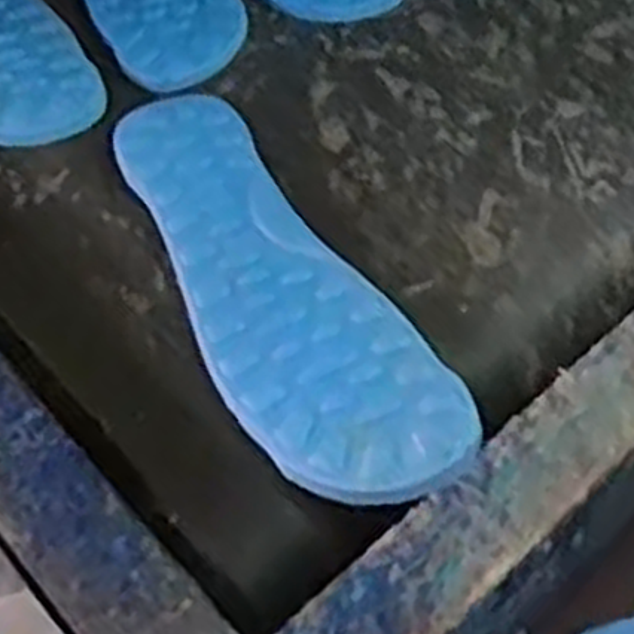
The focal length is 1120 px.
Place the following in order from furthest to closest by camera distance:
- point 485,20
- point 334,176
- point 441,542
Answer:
point 485,20, point 334,176, point 441,542

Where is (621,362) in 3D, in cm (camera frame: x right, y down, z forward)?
(13.0, 1.9, 47.9)

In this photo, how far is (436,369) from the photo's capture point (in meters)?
0.482

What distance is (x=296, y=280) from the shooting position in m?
0.522

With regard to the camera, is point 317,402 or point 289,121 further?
point 289,121

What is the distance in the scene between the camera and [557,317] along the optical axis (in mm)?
521

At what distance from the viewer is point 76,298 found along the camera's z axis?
21.06 inches

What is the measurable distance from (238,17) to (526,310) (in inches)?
10.30

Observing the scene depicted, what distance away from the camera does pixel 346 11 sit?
0.652 meters

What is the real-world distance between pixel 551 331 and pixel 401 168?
11.6 centimetres

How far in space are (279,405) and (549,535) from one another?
12.2cm

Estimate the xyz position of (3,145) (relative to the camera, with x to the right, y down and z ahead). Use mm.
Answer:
(-163, -91, 599)

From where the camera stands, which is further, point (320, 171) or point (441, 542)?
point (320, 171)

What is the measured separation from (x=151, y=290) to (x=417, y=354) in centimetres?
13.1

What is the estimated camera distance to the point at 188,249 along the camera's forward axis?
542 mm

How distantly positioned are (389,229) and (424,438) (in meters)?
0.121

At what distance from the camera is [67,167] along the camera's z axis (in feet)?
1.926

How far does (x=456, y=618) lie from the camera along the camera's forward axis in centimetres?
42.5

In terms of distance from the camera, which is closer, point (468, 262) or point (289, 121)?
point (468, 262)

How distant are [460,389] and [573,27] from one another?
0.267 meters

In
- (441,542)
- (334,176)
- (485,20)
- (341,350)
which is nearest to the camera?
(441,542)

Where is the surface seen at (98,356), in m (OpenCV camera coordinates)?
(-0.098, 0.016, 0.527)

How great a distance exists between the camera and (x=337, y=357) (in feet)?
1.613
